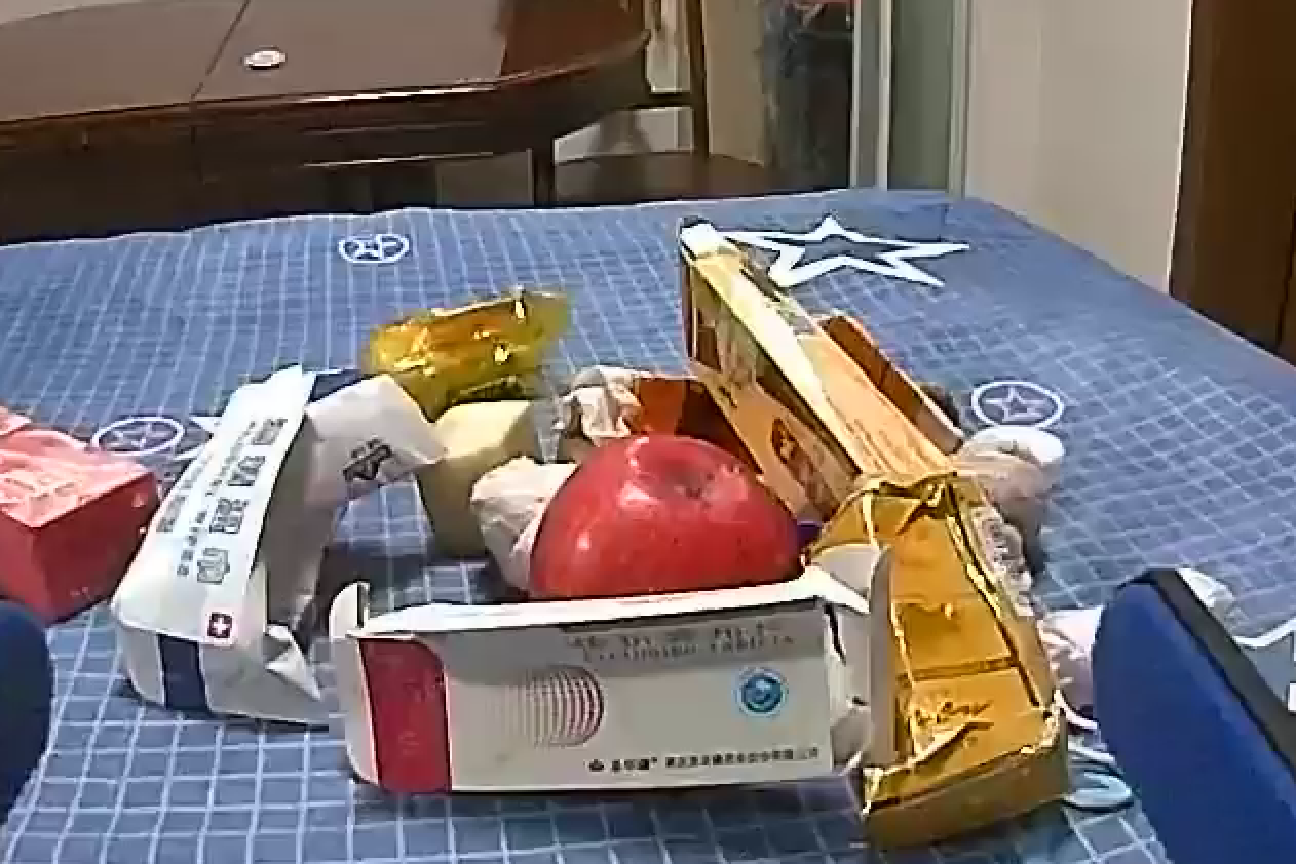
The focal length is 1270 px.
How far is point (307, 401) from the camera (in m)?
0.388
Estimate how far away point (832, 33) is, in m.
3.144
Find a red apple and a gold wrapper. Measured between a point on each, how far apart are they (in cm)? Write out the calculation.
Red apple: pixel (664, 512), depth ~ 33.4 cm
Gold wrapper: pixel (459, 354), depth ~ 52.5 cm
Gap across the image ~ 7.9 cm
Depth gap = 52.5 - 33.4 = 19.1 cm
Straight-line distance = sqrt(gap across the image**2 + depth gap**2) = sqrt(7.9**2 + 19.1**2) = 20.7 cm
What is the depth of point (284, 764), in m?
0.322
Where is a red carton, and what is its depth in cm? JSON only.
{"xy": [13, 503], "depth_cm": 39.6}
